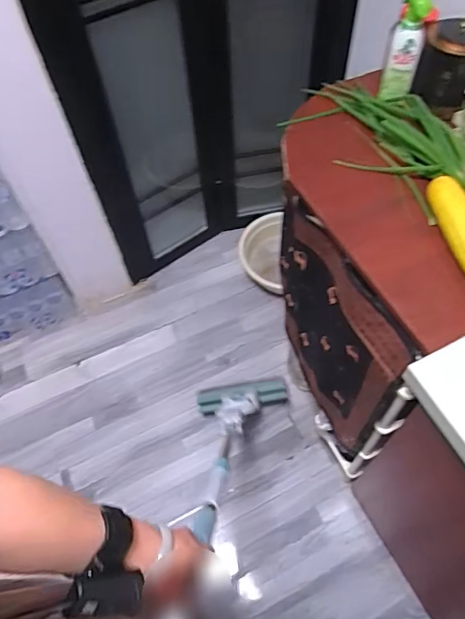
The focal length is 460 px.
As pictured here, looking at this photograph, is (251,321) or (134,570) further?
(251,321)

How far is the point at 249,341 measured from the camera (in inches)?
60.45

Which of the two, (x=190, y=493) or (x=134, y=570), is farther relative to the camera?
(x=190, y=493)

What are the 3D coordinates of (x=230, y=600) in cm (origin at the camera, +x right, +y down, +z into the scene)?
(-0.3, 72.9, 117.5)

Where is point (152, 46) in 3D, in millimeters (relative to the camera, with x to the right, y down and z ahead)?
(-200, -664, 1162)

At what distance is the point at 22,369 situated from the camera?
1518mm

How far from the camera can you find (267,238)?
1.674m

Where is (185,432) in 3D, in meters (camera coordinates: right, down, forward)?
(-0.139, 0.366, 1.393)

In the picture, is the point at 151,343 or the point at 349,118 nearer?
the point at 349,118

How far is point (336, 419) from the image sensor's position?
1.093 metres

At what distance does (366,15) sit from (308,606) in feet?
5.413

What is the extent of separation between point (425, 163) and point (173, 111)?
0.834 metres

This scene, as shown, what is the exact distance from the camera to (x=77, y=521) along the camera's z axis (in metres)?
0.431

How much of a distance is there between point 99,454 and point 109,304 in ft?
1.655

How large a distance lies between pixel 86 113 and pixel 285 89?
0.751m

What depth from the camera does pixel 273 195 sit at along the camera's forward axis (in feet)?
5.601

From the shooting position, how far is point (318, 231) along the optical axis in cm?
88.1

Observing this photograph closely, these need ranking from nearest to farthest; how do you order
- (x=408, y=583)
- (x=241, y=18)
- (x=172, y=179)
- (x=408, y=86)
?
(x=408, y=86) → (x=408, y=583) → (x=241, y=18) → (x=172, y=179)

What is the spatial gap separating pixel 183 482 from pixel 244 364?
0.396 m

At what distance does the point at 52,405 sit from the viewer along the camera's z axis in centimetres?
146.7

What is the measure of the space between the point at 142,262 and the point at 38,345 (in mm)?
434

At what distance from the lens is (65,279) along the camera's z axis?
148.3 cm

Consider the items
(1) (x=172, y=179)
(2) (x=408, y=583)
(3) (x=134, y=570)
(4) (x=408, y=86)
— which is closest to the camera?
(3) (x=134, y=570)
